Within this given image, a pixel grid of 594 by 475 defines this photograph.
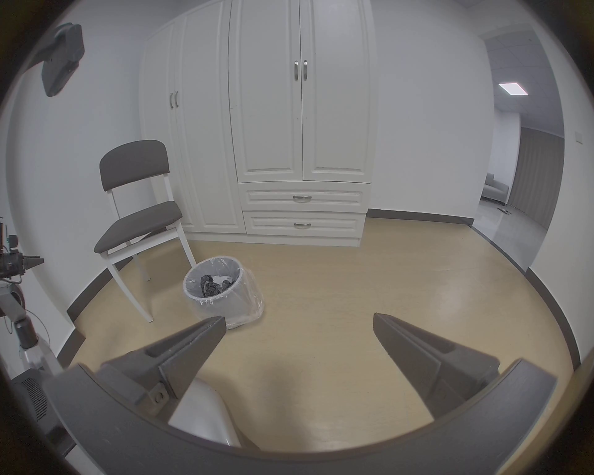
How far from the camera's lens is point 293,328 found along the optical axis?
601mm

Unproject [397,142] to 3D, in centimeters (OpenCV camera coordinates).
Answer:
(87.1, -82.9, 113.2)

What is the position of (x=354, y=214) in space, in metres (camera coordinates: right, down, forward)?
(0.352, -0.145, 0.960)

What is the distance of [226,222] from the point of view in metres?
1.088

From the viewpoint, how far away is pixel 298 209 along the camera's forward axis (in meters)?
0.975

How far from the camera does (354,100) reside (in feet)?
2.083

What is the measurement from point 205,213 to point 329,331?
42.76 inches

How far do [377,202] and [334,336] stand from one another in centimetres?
131.7

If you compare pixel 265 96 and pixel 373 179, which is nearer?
pixel 265 96

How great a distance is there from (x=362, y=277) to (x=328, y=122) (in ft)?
2.787

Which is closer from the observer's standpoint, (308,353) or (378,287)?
(308,353)

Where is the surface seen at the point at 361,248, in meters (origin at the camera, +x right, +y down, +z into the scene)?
(0.448, 0.074, 1.082)

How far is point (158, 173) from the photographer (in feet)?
2.179

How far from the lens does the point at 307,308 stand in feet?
2.254

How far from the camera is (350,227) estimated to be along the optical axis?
1.009 metres

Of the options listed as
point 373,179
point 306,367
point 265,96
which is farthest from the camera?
point 373,179

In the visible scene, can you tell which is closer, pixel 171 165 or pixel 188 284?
pixel 188 284

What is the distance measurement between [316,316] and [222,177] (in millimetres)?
948

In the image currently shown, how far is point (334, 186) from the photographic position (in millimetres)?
879

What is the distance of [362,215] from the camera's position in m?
0.958

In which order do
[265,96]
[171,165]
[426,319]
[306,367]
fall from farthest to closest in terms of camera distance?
[171,165]
[265,96]
[426,319]
[306,367]

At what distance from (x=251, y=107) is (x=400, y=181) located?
136.7 centimetres

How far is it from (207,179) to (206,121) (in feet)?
1.187
